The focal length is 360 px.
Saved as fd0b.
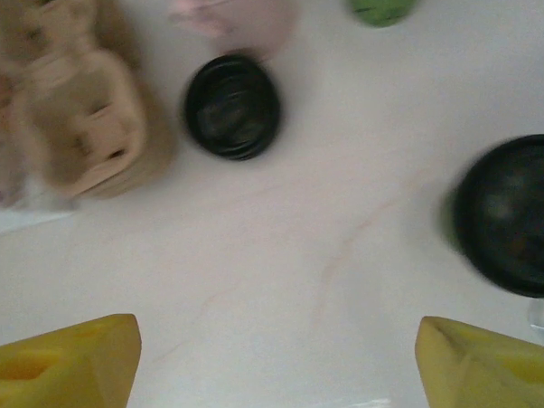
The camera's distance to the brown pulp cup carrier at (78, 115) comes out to 12.4 inches.
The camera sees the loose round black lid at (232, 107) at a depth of 12.8 inches.
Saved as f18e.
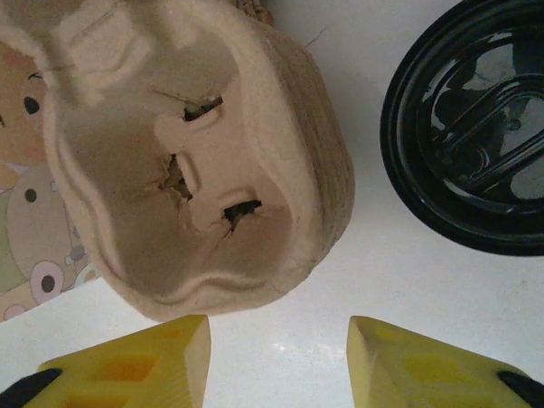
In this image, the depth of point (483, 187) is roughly 5.3 inches.
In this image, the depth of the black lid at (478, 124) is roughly 5.3 inches.
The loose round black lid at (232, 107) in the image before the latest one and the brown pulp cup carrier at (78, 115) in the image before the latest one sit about 5.4 inches from each other.
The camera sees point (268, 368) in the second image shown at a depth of 9.3 inches.
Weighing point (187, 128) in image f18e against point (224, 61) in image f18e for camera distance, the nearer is point (224, 61) in image f18e.
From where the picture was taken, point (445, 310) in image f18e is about 7.0 inches away.
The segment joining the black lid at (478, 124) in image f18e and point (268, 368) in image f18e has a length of 7.5 inches.
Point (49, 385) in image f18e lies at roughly 2.3 inches from the camera.
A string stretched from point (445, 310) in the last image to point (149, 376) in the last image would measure 6.3 inches.
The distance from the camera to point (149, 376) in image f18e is 2.4 inches.
